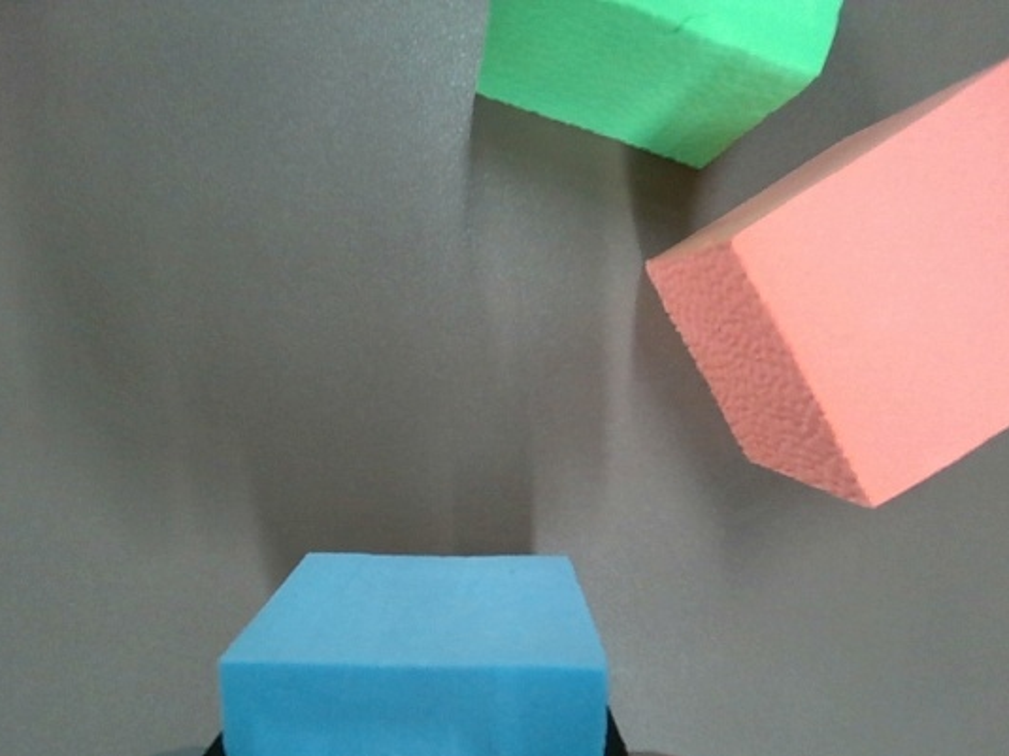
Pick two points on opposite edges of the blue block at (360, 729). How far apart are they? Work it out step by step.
True size ≈ 5.8 cm
Opposite edges: (225, 729), (604, 729)
Apparent size = 604 - 225 = 379 px
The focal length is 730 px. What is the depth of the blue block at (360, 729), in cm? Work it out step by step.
Distance = focal length * true size / apparent size = 730 * 5.8 / 379 = 11.2 cm
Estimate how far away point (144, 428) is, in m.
0.189
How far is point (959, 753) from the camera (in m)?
0.216
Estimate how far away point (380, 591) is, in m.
0.142
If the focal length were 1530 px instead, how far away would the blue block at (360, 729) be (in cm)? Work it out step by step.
Distance = focal length * true size / apparent size = 1530 * 5.8 / 379 = 23.4 cm
